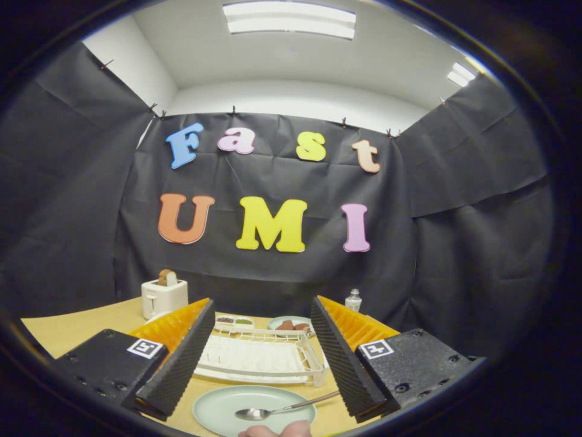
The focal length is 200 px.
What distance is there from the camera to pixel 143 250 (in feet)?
2.622

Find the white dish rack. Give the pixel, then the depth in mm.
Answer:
(260,358), 377 mm

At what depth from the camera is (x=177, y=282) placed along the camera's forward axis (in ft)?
1.997

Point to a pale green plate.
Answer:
(230, 405)

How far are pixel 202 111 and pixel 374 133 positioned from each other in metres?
1.322

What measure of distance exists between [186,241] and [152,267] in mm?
262

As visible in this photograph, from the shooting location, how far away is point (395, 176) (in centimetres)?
114.5

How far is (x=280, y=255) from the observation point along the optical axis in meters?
0.958

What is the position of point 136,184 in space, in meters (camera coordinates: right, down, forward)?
(-0.883, -0.235, 0.851)

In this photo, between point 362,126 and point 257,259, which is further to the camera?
point 362,126

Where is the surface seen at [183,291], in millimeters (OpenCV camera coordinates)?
(-399, 319, 614)

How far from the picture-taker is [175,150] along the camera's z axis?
3.223 feet

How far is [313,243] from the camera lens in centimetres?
99.8

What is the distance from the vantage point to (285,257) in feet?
3.144

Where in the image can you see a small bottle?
(353, 300)

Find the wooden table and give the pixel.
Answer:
[72, 331]

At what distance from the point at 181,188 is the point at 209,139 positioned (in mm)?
407

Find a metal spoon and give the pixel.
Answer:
(264, 413)

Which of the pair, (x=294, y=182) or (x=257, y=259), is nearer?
(x=257, y=259)

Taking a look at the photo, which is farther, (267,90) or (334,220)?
(267,90)

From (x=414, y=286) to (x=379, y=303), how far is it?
260 mm

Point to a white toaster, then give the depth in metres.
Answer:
(164,295), 0.476 metres

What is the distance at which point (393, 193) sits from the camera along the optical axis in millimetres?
1114
